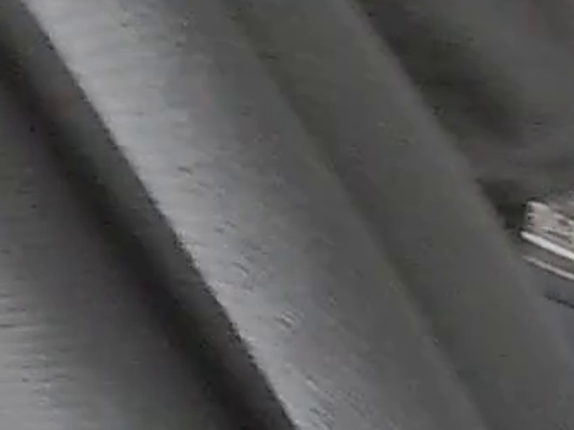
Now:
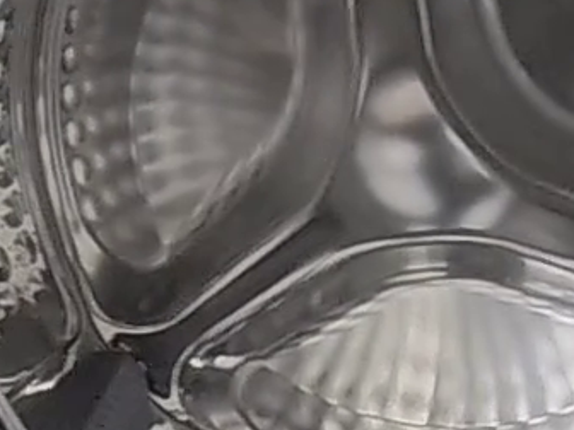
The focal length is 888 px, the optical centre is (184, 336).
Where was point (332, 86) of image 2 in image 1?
out of view
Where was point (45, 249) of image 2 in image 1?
out of view
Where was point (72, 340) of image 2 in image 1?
hidden
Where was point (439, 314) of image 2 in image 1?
out of view
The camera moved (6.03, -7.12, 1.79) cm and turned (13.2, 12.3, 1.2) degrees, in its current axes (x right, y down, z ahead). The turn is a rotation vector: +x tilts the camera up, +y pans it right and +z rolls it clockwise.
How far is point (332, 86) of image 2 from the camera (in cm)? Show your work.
In image 1: out of view, so can't triangulate
Estimated depth ≈ 46.5 cm
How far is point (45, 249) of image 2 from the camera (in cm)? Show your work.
In image 1: out of view, so can't triangulate
Estimated depth ≈ 59.8 cm
